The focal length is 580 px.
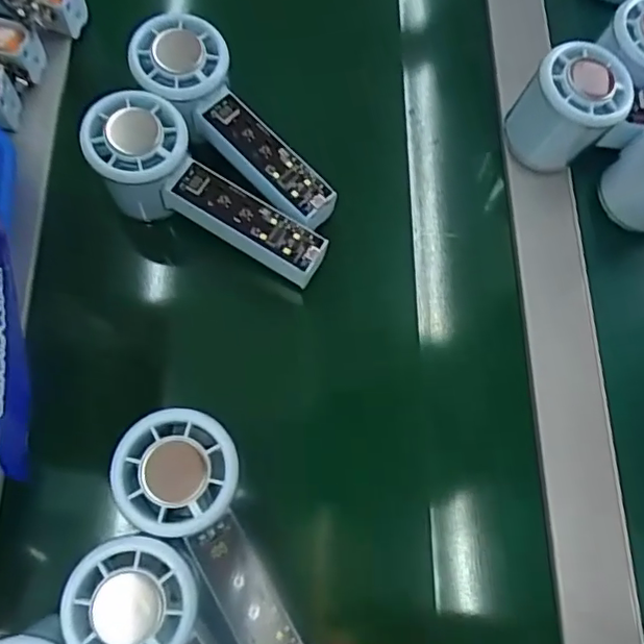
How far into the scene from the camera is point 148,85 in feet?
1.110

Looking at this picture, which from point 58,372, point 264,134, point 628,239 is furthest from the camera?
point 58,372

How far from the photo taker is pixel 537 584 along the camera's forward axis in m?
0.660

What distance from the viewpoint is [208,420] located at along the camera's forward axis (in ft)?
0.927

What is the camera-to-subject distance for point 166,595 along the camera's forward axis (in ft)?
0.852

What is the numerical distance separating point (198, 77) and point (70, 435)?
27.5cm

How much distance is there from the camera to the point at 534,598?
65.4 cm

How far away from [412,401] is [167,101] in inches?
18.12

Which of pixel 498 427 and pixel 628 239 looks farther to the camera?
pixel 498 427

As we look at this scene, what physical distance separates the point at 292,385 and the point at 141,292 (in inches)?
8.04

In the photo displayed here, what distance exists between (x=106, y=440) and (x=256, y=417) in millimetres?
255

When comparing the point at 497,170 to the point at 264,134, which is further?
the point at 497,170

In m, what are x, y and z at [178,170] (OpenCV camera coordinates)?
(-0.083, -0.088, 0.338)

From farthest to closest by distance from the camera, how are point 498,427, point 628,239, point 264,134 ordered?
point 498,427, point 628,239, point 264,134

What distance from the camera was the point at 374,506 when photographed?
27.56 inches

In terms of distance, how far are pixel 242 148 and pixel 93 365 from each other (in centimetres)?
21.5

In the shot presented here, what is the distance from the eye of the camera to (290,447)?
2.286 ft

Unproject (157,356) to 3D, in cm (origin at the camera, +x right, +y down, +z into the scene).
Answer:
(-18.2, 3.9, 64.4)

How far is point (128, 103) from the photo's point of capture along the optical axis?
335 mm

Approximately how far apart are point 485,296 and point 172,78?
40.8cm

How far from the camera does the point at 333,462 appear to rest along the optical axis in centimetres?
69.9

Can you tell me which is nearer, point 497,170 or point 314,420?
point 497,170

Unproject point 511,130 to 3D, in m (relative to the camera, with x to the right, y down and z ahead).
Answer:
(0.125, -0.127, 0.384)
